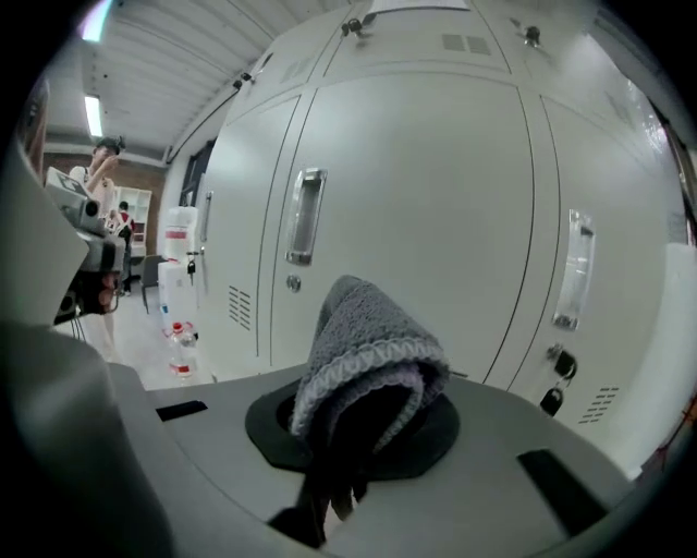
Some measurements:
Operator: How far does the point at (x=422, y=319) lie from the point of view of this shot?
Robot: 0.135 m
Operator: Tell me the distance from the viewpoint to the point at (x=419, y=229).
Robot: 0.131 m
Operator: Tell me the distance from the camera to the point at (x=269, y=292).
Robot: 0.205 m
Operator: Could you estimate how far the point at (x=478, y=318) is from the camera?
Robot: 0.117 m
Operator: Depth estimate for the point at (x=350, y=220), please.
Robot: 0.154 m
